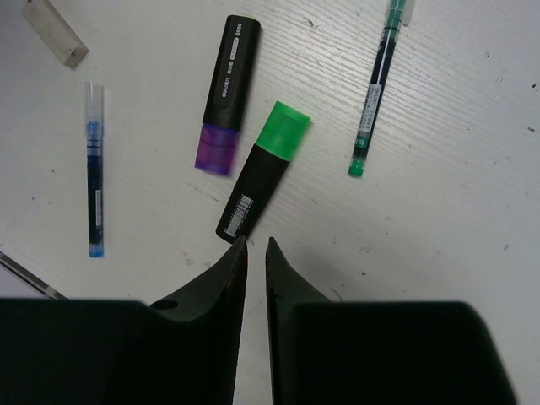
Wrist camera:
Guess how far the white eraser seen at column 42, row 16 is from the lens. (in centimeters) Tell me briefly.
The depth is 24.8 centimetres.

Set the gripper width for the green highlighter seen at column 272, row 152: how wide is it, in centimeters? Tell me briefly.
Around 2.6 centimetres, I'd say.

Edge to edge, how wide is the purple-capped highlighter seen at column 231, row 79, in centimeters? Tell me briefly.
Around 2.6 centimetres across.

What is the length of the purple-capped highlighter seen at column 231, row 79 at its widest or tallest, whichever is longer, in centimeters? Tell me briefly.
I'd say 10.4 centimetres.

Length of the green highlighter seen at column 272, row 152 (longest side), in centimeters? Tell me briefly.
Estimated 10.3 centimetres.

